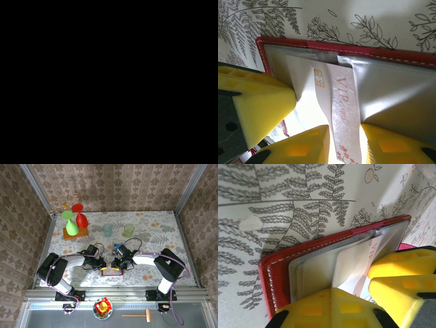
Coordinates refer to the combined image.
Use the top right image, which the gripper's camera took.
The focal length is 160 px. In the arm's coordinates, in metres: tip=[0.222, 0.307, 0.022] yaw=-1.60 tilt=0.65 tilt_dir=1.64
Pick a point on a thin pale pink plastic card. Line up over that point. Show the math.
Thin pale pink plastic card: at (341, 104)
Going straight down, the gripper lands at: (354, 121)
Error right in the picture ≈ -0.009 m
Error up in the picture ≈ 0.010 m
Picture right, in the arm's axes = (cos(yaw), sin(yaw)) = (cos(-1.60), sin(-1.60)) = (-0.029, -1.000)
Picture up, in the arm's axes = (-sin(yaw), cos(yaw)) = (1.000, -0.029)
Move = error right × picture right + error up × picture up = -0.009 × (-0.029, -1.000) + 0.010 × (1.000, -0.029) = (0.010, 0.009) m
Target = tip + move = (0.222, 0.307) + (0.010, 0.009) = (0.232, 0.316) m
Length of the move = √(0.010² + 0.009²) = 0.013 m
Lined up before moving (within 0.02 m)? 0.013 < 0.02, so yes
